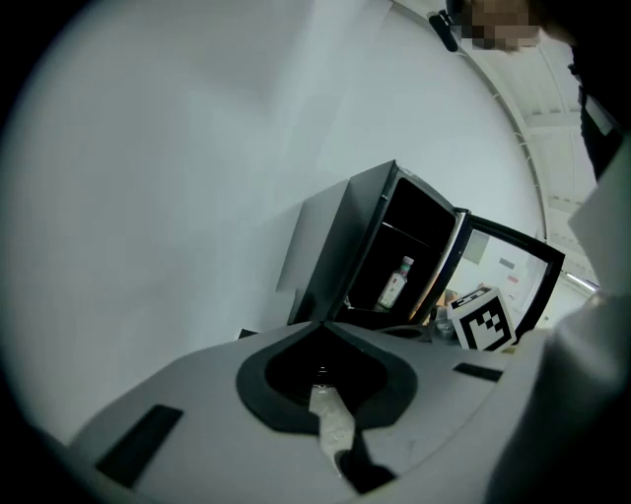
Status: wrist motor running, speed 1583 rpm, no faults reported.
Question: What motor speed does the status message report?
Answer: 1583 rpm

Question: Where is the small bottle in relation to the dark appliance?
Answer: The bottle is inside the dark appliance, whose door is open.

Question: How distant is pixel [268, 313] from the open dark fridge at [331, 245]? Answer in a sentence.
Answer: The distance from the open dark fridge at [331, 245] to pixel [268, 313] is 50.8 cm.

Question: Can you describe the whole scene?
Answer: A fisheye view shows a boxy dark appliance standing open against a plain pale wall, with a bottle and a black-and-white patterned cube nearby. A gripper reaches in from the bottom of the view, and part of a person is visible at the upper right.

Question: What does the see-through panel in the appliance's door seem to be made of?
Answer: It seems to be made of glass or clear plastic.

